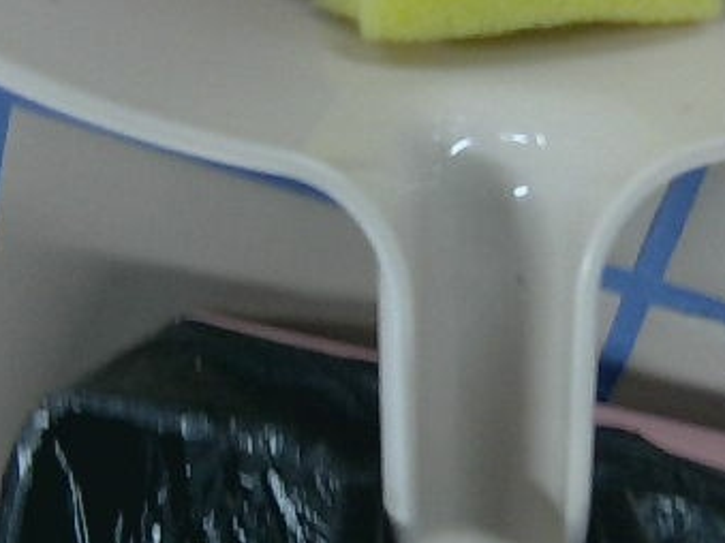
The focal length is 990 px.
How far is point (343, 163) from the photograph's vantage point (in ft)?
0.418

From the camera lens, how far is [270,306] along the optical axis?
37.8cm

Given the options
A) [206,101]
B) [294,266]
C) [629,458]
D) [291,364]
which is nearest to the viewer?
[206,101]

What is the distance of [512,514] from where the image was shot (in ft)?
0.445

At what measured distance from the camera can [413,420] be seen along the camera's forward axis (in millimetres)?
133

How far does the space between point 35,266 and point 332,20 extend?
26.8 centimetres

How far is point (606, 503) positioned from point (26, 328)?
0.312 m

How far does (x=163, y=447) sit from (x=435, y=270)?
0.677ft

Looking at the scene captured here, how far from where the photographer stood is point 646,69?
5.39 inches

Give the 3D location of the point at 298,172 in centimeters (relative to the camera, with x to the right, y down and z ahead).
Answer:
(-0.8, -1.3, 12.6)

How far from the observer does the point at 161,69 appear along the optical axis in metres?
0.127

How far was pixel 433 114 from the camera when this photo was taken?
0.137 metres

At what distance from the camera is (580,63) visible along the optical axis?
0.457 ft

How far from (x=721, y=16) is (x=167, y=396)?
0.751ft

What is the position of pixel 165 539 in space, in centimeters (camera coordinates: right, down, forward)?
(-6.4, 8.8, 32.3)

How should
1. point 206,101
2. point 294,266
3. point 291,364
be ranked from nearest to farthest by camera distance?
1. point 206,101
2. point 291,364
3. point 294,266

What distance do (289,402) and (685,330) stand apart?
0.481 feet

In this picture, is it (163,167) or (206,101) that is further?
(163,167)

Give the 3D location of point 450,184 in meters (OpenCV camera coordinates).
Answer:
(0.012, -0.012, 0.138)

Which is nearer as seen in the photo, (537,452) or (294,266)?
(537,452)

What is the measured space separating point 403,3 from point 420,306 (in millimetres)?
43

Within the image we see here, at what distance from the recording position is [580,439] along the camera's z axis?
0.133 m

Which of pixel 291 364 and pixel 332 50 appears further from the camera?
pixel 291 364
